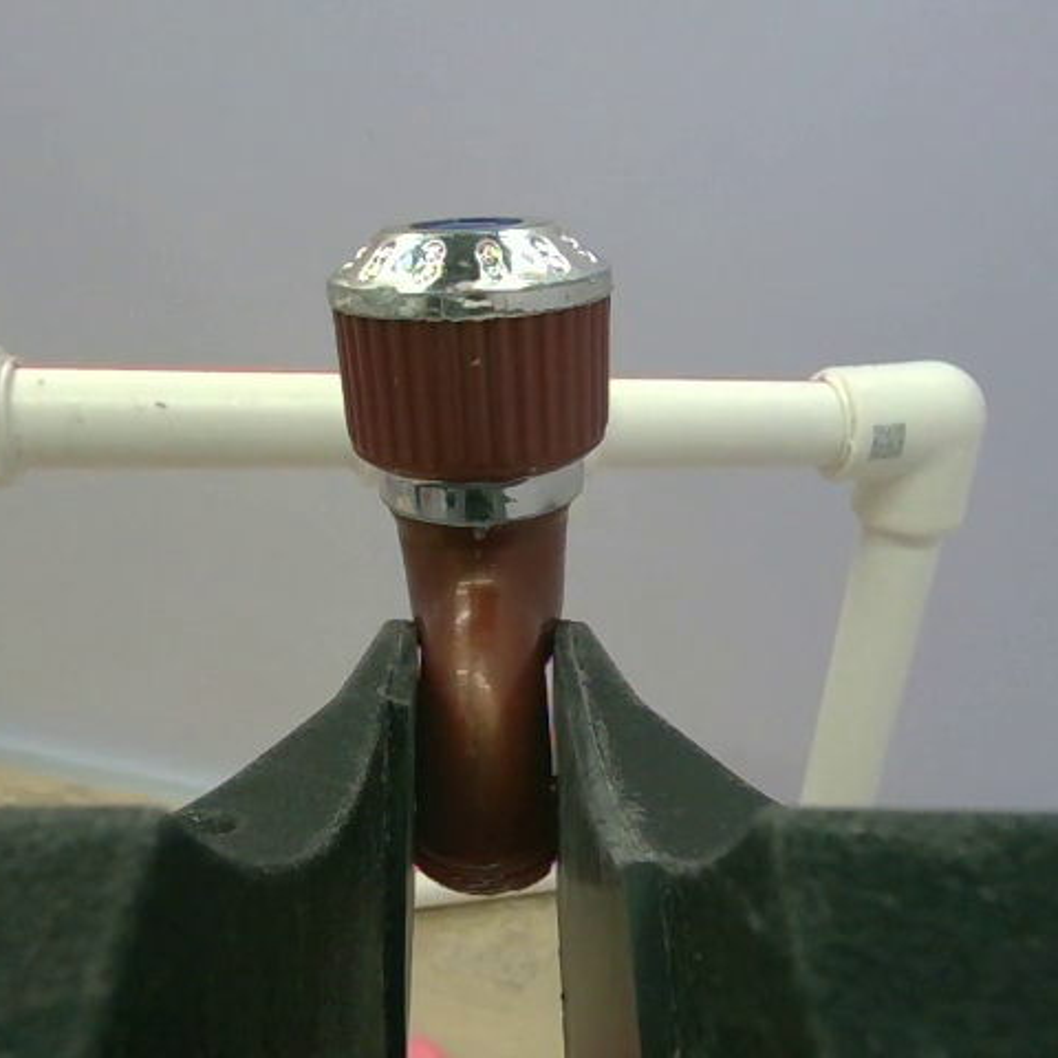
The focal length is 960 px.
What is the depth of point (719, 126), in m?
0.458
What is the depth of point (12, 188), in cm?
53.7
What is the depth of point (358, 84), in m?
0.477
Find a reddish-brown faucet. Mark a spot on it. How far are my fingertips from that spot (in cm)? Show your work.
Where the fingertips would meet: pixel (490, 643), depth ~ 15.0 cm
Reddish-brown faucet: pixel (472, 296), depth ~ 11.3 cm
Ahead = object depth - fingertip depth = 11.3 - 15.0 = -3.7 cm
Right of the fingertips ~ -0.2 cm
Down from the fingertips ~ -4.4 cm
Total distance = sqrt(ahead**2 + right**2 + down**2) = sqrt((-3.7)**2 + (-0.2)**2 + (-4.4)**2) = 5.8 cm
